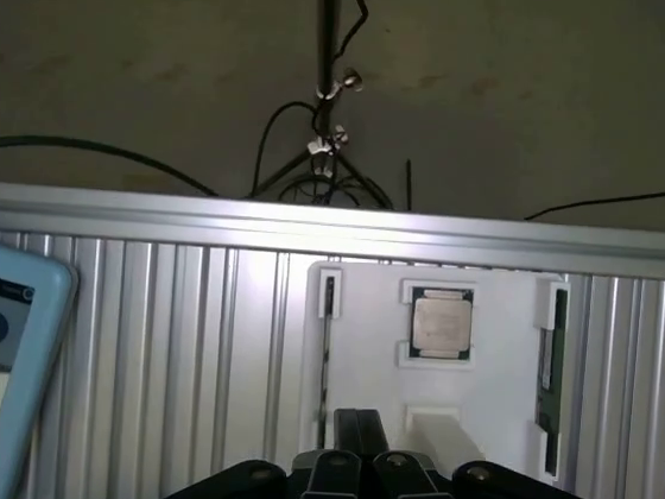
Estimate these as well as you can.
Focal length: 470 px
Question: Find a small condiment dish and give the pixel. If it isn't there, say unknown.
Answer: unknown

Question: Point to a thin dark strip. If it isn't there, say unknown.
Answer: [327, 358]

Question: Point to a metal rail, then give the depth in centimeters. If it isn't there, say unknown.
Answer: [299, 214], 36.3cm

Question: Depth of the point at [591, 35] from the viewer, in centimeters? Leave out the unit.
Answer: 126.4

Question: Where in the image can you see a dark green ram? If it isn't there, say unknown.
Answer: [548, 370]

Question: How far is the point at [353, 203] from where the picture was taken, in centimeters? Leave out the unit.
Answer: 113.5

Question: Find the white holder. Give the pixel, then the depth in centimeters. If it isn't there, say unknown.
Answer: [360, 351], 35.5cm

